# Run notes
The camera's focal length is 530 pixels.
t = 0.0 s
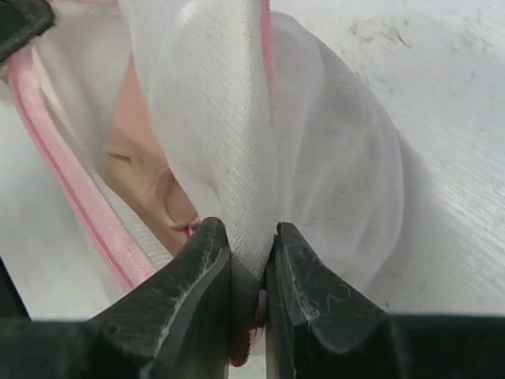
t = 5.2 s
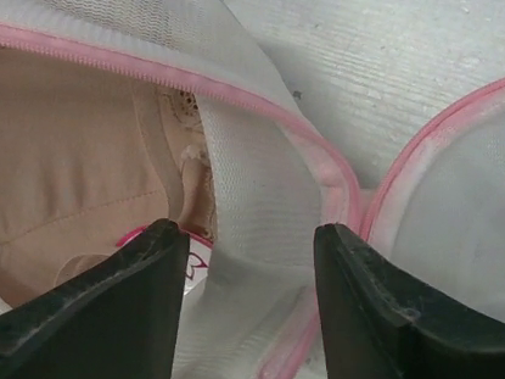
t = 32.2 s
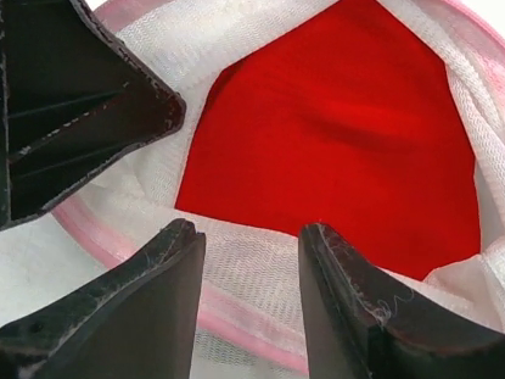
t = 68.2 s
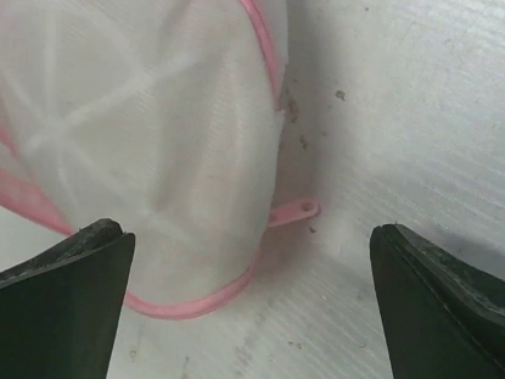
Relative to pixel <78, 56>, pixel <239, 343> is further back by 5.0 cm.
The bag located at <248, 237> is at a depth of 18.2 cm.
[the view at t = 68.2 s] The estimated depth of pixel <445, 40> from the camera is 16.0 cm.
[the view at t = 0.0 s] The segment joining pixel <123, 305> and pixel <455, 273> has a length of 19.7 cm.
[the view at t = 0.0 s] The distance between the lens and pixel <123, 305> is 8.7 cm.
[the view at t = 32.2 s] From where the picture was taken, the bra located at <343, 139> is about 21.1 cm away.
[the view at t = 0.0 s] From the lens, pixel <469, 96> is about 26.7 cm away.
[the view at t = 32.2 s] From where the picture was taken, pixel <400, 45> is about 20.0 cm away.
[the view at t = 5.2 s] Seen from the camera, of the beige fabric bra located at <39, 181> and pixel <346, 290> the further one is the beige fabric bra located at <39, 181>.
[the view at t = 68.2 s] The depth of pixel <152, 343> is 26.1 cm.
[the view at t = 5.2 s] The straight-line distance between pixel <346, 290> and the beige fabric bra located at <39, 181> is 12.9 cm.
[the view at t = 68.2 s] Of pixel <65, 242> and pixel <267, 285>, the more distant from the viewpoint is pixel <267, 285>.
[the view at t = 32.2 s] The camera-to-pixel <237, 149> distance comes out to 21.5 cm.
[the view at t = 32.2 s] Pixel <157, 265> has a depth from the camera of 10.7 cm.
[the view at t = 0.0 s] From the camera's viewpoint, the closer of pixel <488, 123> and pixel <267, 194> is pixel <267, 194>.
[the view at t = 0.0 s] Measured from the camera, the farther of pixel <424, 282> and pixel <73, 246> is pixel <73, 246>.
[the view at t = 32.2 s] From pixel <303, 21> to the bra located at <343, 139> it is 4.9 cm.
